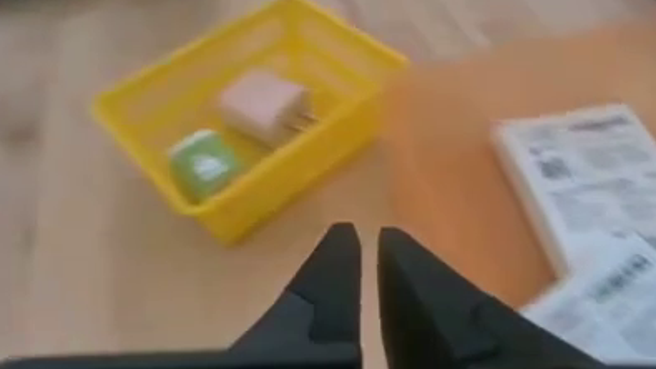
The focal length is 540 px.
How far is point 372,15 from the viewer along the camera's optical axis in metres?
0.434

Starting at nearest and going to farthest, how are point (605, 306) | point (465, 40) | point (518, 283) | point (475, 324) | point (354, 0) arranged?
point (475, 324) < point (605, 306) < point (518, 283) < point (465, 40) < point (354, 0)

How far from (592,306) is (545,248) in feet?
0.160

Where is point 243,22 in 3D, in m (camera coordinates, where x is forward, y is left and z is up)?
(0.345, 0.054, 0.104)

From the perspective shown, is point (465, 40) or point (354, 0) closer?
point (465, 40)

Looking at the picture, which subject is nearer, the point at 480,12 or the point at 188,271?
the point at 188,271

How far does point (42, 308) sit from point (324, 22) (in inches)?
9.24

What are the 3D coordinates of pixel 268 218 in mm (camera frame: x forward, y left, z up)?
(315, 35, -20)

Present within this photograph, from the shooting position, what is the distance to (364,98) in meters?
0.294

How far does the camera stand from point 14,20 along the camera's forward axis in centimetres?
46.3

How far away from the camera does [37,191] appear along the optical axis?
0.338 metres

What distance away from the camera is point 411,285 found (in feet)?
0.266

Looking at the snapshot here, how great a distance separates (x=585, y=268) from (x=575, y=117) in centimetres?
11.7

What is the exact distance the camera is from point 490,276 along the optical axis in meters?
0.282

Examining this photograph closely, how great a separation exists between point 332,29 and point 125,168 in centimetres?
16.1

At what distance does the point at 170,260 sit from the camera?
0.301m

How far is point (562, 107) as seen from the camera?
1.087ft

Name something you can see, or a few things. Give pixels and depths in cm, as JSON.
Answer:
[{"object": "yellow bin", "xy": [278, 198], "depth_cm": 30.9}, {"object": "orange bin", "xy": [462, 143], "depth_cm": 33.3}]
